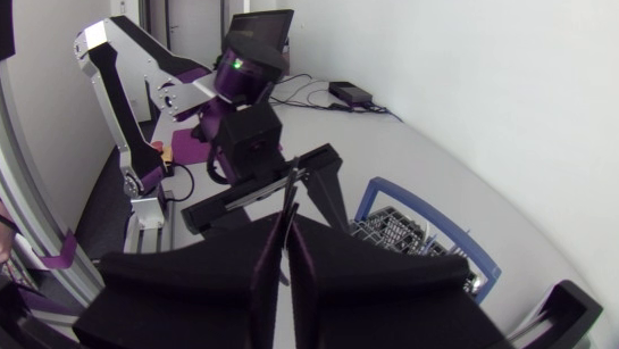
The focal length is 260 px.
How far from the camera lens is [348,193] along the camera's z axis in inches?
25.11

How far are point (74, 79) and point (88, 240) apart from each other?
1226mm

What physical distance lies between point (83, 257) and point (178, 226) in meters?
0.36

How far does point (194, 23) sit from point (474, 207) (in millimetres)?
4570

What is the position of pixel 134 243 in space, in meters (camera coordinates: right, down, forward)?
(-0.323, 0.140, 0.393)

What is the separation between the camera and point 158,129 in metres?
0.87

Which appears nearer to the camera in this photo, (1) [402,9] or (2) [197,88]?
(2) [197,88]

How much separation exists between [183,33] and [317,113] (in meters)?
3.93

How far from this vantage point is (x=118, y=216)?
142.7 centimetres

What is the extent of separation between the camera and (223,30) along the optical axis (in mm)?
3662

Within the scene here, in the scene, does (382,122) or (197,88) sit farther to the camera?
(382,122)

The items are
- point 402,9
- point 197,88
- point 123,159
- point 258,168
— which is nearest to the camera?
point 258,168

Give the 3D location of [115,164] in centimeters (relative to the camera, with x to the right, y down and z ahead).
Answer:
(-178.9, -5.2, 190.3)

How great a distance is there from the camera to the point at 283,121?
984 millimetres

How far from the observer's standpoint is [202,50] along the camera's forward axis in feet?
12.44

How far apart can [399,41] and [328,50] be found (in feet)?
2.23

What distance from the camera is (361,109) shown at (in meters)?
1.12

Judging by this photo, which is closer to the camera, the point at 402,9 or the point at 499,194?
the point at 499,194

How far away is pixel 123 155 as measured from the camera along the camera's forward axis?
373mm

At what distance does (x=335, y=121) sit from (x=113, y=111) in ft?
2.67

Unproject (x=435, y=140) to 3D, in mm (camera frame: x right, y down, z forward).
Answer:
(489, -121, 908)

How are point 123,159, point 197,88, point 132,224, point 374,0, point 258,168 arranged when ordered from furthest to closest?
point 374,0 → point 132,224 → point 123,159 → point 197,88 → point 258,168

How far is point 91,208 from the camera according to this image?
1423mm
